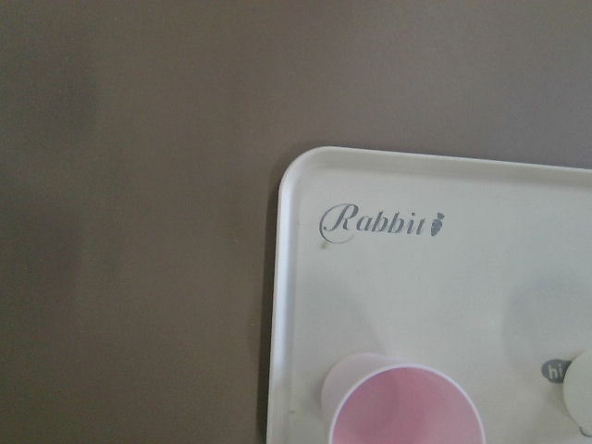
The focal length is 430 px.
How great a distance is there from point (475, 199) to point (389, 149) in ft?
0.231

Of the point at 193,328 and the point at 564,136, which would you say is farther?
the point at 564,136

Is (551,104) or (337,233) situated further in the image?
(551,104)

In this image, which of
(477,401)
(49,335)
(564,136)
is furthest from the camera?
(564,136)

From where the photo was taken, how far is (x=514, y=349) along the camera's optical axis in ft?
0.972

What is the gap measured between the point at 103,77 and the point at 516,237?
0.307 m

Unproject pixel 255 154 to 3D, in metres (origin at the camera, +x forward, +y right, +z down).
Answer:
(0.295, -0.028, -0.048)

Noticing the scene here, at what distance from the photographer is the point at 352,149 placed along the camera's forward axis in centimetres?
29.0

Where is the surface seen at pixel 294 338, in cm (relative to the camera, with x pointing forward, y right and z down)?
(28.3, -0.1, 7.5)

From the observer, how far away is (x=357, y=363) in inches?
10.85

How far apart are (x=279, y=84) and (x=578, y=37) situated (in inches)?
9.24

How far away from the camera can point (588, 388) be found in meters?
0.278

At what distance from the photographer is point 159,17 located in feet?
0.977

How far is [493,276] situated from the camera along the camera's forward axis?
0.300m

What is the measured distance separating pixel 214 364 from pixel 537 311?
0.739ft

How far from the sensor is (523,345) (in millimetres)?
297

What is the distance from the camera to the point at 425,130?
30.8 centimetres

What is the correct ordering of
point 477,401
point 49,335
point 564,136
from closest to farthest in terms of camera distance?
point 49,335
point 477,401
point 564,136

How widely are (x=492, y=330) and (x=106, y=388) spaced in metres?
0.257

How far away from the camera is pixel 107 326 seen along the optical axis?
0.897 ft

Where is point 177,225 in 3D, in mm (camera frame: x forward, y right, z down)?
(284, -79, 0)

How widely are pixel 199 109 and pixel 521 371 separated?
0.285 m

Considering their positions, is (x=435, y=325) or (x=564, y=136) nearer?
(x=435, y=325)
